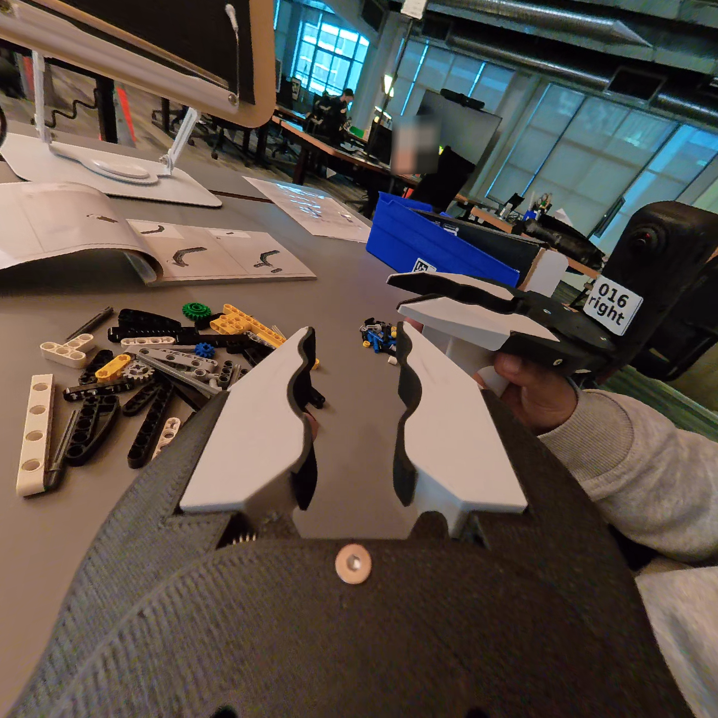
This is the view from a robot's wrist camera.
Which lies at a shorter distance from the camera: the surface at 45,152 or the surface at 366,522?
surface at 366,522

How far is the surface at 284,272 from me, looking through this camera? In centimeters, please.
37.7

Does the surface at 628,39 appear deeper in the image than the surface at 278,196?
Yep.

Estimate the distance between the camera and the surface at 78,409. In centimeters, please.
16.6

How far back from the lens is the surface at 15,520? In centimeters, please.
12.4

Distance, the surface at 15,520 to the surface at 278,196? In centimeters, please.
66.4

